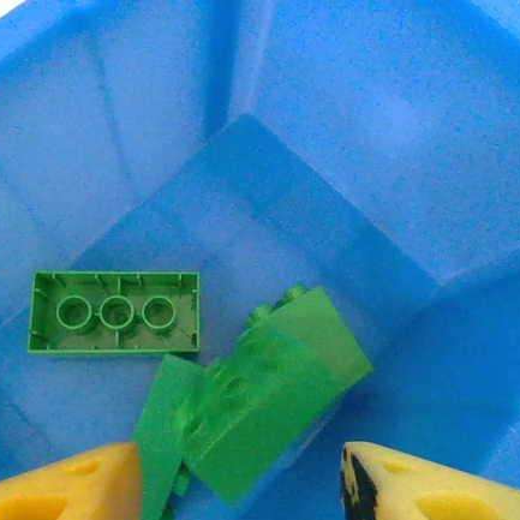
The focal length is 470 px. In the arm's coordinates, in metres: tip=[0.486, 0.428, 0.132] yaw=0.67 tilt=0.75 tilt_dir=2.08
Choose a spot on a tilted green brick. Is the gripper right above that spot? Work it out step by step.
Tilted green brick: pixel (263, 402)
Where the gripper would land: (217, 455)
Error right in the image ≈ 0.013 m
Error up in the image ≈ 0.014 m
Image right, in the arm's axes = (cos(yaw), sin(yaw)) = (cos(0.67), sin(0.67)) = (0.784, 0.621)
Image up, in the arm's axes = (-sin(yaw), cos(yaw)) = (-0.621, 0.784)
Move = error right × image right + error up × image up = 0.013 × (0.784, 0.621) + 0.014 × (-0.621, 0.784) = (0.001, 0.019) m
Goal = tip + move = (0.486, 0.428) + (0.001, 0.019) = (0.487, 0.447) m
Length of the move = √(0.001² + 0.019²) = 0.019 m
Lined up (within 0.02 m)? 0.019 < 0.02, so yes
